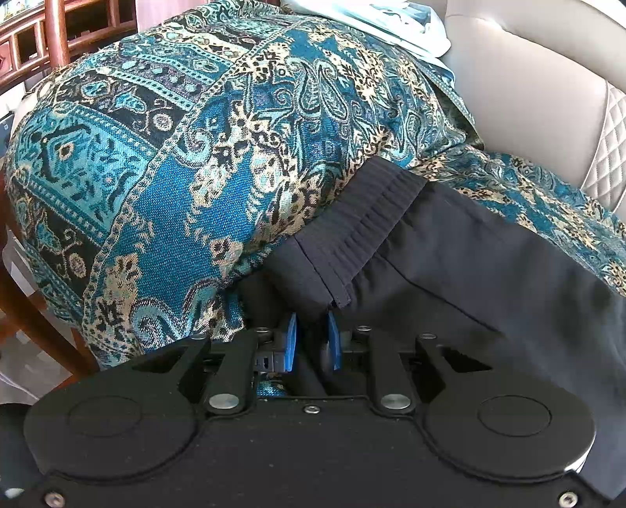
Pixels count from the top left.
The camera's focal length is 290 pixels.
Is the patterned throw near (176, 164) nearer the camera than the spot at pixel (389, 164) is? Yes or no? Yes
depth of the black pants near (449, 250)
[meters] 0.186 m
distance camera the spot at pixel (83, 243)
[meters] 0.130 m
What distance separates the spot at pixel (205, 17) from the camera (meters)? 0.224 m
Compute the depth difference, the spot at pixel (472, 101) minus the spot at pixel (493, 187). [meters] 0.110 m
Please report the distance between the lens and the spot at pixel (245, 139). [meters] 0.191 m
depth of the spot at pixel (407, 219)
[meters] 0.197 m
